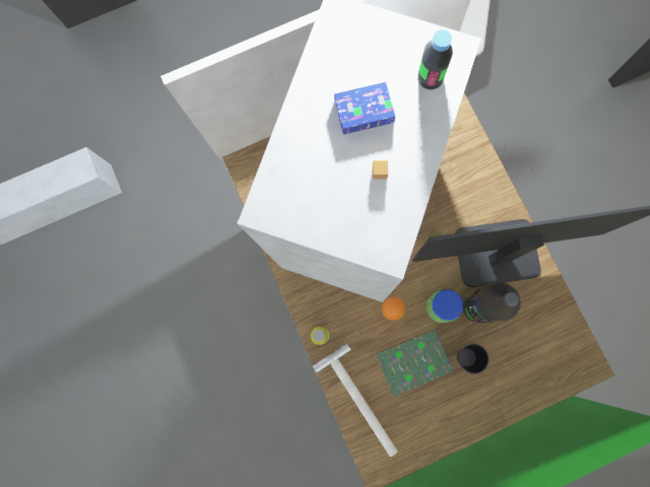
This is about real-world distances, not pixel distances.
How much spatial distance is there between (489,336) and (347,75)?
0.843 metres

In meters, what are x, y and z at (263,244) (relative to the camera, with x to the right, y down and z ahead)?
(-0.124, 0.001, 1.080)

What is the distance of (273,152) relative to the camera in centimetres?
93.5

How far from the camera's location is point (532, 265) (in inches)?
57.30

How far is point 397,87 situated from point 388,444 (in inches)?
35.97

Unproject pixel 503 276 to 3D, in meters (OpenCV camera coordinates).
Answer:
(0.494, 0.092, 1.454)

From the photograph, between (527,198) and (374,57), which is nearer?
(374,57)

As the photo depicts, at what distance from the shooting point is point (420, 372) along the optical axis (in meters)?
1.415

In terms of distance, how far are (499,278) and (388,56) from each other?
2.482 feet

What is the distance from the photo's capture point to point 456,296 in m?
1.362

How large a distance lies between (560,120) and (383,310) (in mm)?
1570

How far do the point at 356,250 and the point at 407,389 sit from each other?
0.658 m

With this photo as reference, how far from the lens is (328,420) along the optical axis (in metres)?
2.250

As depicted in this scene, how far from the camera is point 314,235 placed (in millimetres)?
905

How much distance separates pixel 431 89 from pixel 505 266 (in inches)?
27.25

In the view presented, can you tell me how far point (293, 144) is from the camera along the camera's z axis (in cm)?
93.6

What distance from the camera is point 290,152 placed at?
933mm

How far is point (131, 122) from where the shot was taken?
253.0cm

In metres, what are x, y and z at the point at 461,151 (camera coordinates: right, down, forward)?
(0.398, -0.268, 1.533)
